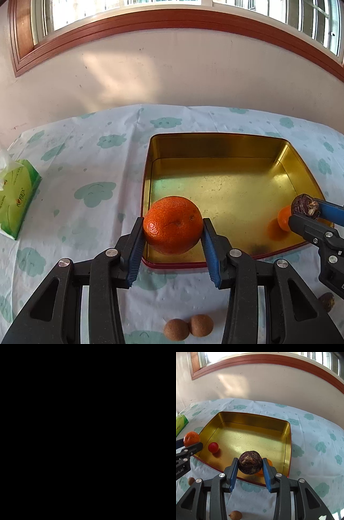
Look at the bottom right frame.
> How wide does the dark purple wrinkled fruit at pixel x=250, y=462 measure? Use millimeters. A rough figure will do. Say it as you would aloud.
Thirty-four millimetres.
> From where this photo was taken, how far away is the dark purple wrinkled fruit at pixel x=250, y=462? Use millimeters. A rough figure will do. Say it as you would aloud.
One hundred six millimetres.
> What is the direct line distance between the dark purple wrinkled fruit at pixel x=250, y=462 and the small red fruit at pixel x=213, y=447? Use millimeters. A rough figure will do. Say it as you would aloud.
One hundred thirty-three millimetres.
